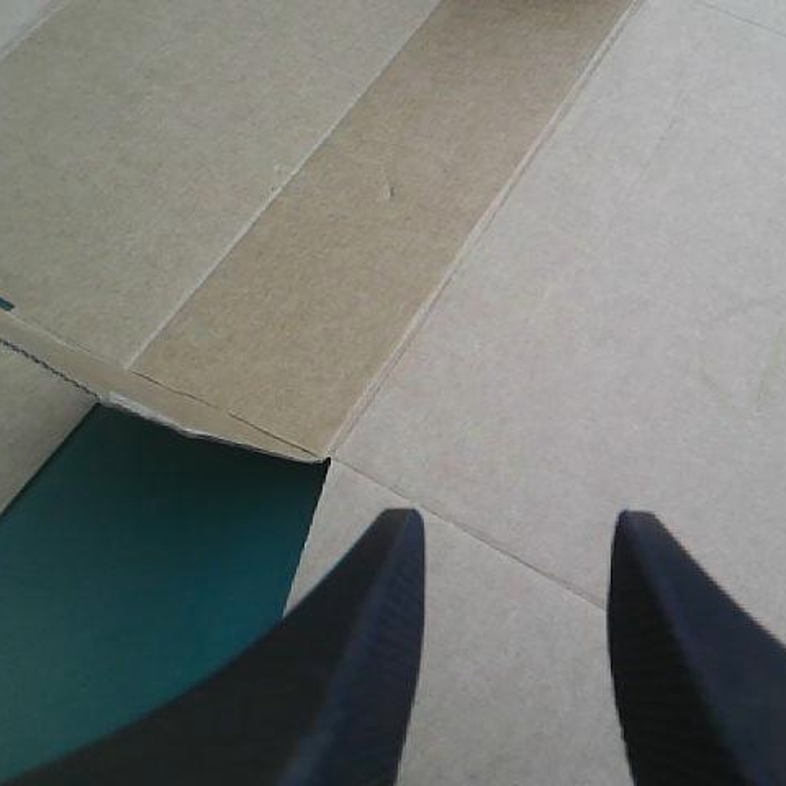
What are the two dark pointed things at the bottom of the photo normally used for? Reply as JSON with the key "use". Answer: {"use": "gripping and picking up objects"}
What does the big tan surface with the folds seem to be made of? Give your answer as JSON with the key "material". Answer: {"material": "cardboard"}
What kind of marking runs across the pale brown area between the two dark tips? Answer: A thin, straight crease line runs diagonally across it.
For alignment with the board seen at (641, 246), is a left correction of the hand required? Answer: No
